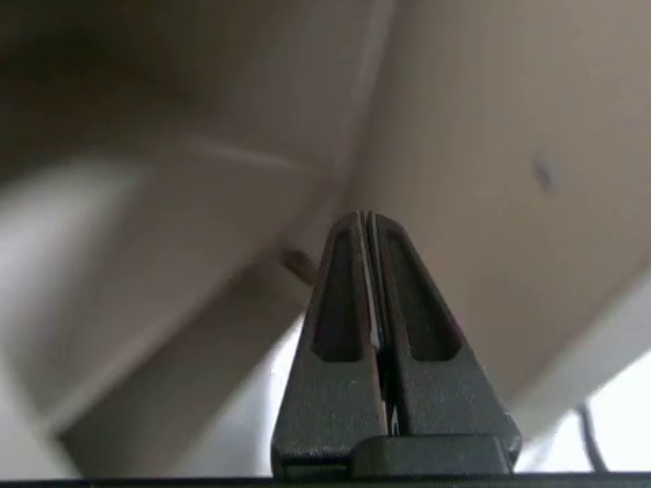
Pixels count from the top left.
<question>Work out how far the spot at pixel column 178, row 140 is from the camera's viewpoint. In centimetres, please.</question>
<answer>Its depth is about 54.8 cm.</answer>
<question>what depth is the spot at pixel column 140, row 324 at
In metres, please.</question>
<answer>The camera is 0.350 m from the spot at pixel column 140, row 324.</answer>
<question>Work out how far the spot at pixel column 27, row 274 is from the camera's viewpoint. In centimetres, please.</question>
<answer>36.1 cm or so.</answer>
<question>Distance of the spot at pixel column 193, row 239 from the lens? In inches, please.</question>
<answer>The depth is 16.9 in.</answer>
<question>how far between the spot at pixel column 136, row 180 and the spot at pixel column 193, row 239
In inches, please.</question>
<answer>Around 4.3 in, point to point.</answer>
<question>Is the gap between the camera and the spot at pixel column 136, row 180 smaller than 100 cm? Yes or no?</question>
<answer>yes</answer>
